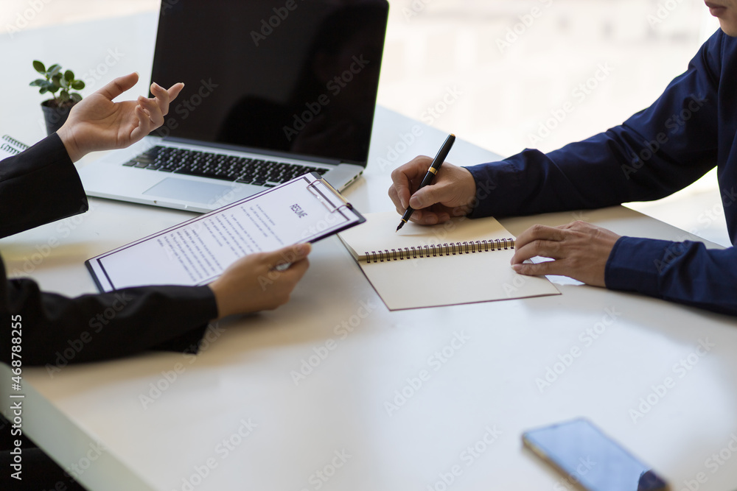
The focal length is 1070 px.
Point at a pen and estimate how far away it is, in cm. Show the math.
Position in the image: (430, 174)
Edges: (396, 231), (453, 135)
Size in pixels = √((453 - 396)² + (231 - 135)²) = 112 px
Actual size ≈ 12.9 cm
Distance from the camera = focal length × actual size / size in pixels = 1070 × 12.9 / 112 = 123.2 cm
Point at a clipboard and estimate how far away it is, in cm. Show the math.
Position in the image: (228, 237)
Edges: (93, 279), (348, 202)
Size in pixels = √((348 - 93)² + (279 - 202)²) = 266 px
Actual size ≈ 26.9 cm
Distance from the camera = focal length × actual size / size in pixels = 1070 × 26.9 / 266 = 108.2 cm
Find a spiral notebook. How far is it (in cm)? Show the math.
Position in the image: (438, 262)
Edges: (348, 249), (558, 291)
Size in pixels = √((558 - 348)² + (291 - 249)²) = 214 px
Actual size ≈ 22.7 cm
Distance from the camera = focal length × actual size / size in pixels = 1070 × 22.7 / 214 = 113.5 cm
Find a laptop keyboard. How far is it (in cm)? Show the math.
Position in the image: (220, 165)
Edges: (123, 164), (326, 171)
Size in pixels = √((326 - 123)² + (171 - 164)²) = 203 px
Actual size ≈ 25.7 cm
Distance from the camera = focal length × actual size / size in pixels = 1070 × 25.7 / 203 = 135.5 cm
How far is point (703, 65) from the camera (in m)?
1.260
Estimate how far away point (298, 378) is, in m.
0.963
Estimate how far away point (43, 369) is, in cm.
97.0
